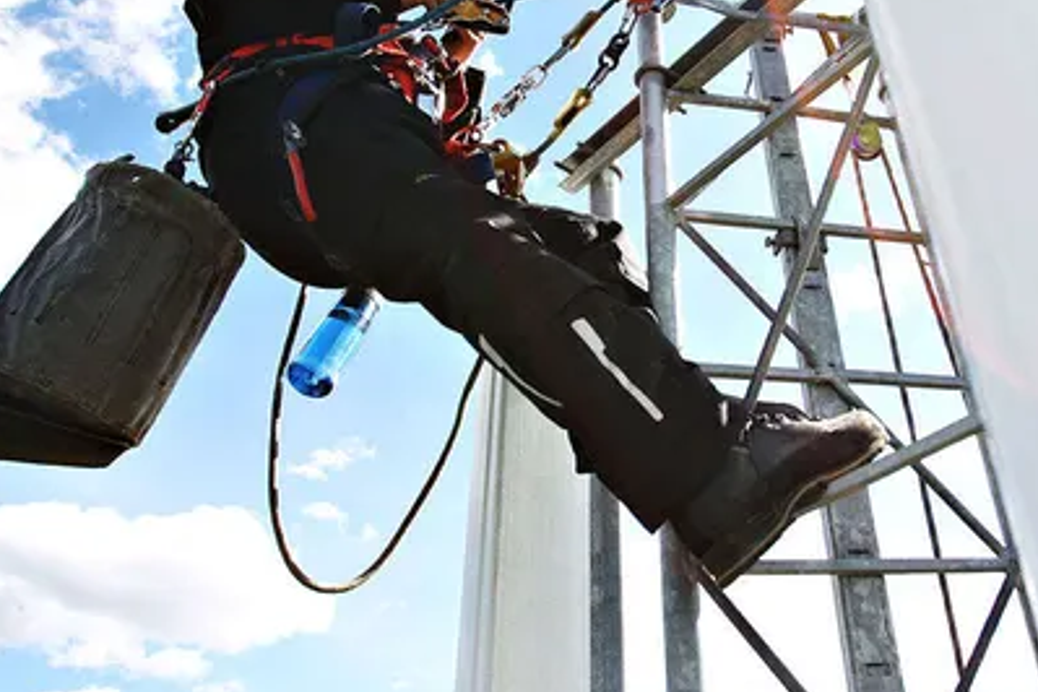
Say the depth of the point at (565, 326). (in m) Answer: Approximately 1.61 metres.
Tell me the distance between the camera and the black work boot at (771, 482). (in m) Answer: Approximately 1.59 metres.
Order the black trousers and the blue water bottle by distance to the camera: which is closest? Answer: The black trousers.
depth check: the point at (14, 310) beyond the point at (519, 610)? Answer: No.
Using depth, how far is the black work boot at (771, 482) from the grey bucket at (92, 323)? (in m) Answer: Approximately 1.11 metres.
